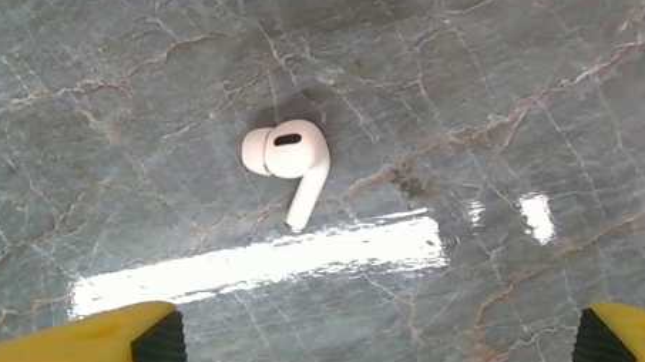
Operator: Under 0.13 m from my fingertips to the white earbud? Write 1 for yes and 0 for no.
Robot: 1
